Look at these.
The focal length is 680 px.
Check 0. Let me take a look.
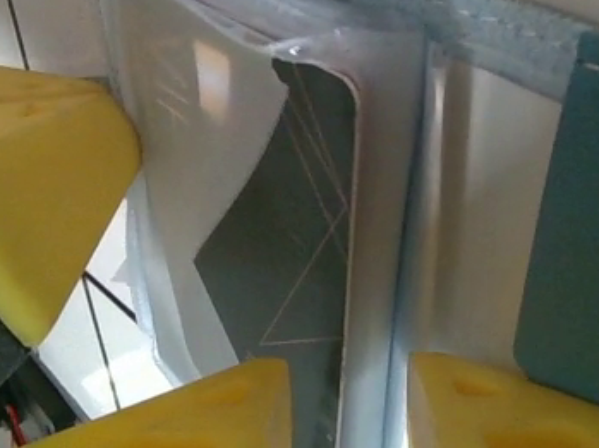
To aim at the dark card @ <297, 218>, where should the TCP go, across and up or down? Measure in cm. That's 0.7 cm to the left and 2.1 cm up.
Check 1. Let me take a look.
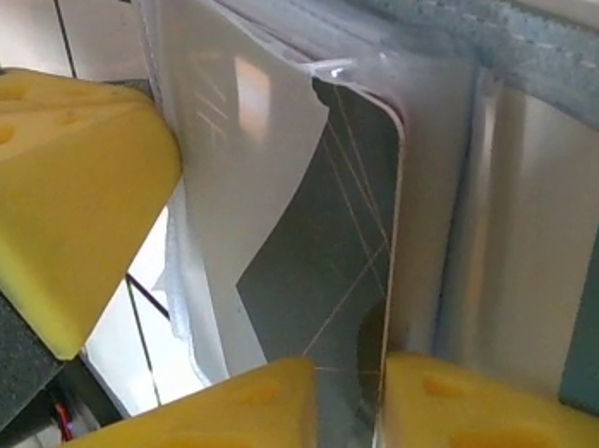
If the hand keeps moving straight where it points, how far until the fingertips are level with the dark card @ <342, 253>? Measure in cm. About 0.5 cm, forward only.
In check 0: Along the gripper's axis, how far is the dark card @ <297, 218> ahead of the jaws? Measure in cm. Roughly 1.0 cm ahead of the tips.
